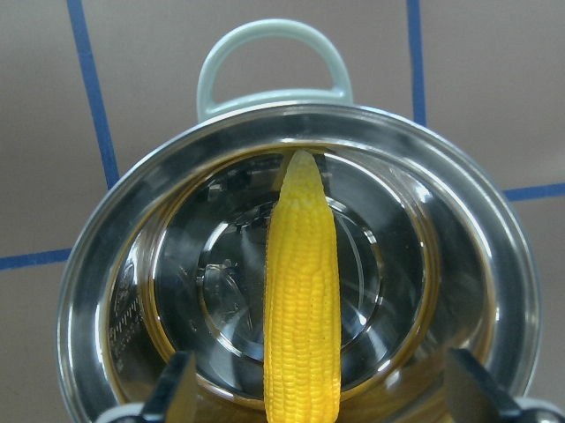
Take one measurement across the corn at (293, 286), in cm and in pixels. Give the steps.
Real size ≈ 4.3 cm
Edge pixels: (266, 286), (338, 286)
Apparent size = 338 - 266 = 72 px
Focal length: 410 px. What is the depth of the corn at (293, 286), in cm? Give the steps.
Distance = focal length · real size / apparent size = 410 · 4.3 / 72 = 24.5 cm
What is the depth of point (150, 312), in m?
0.252
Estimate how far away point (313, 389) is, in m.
0.244
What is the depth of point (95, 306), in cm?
19.1
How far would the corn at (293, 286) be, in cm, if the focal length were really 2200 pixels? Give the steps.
Distance = focal length · real size / apparent size = 2200 · 4.3 / 72 = 131.4 cm
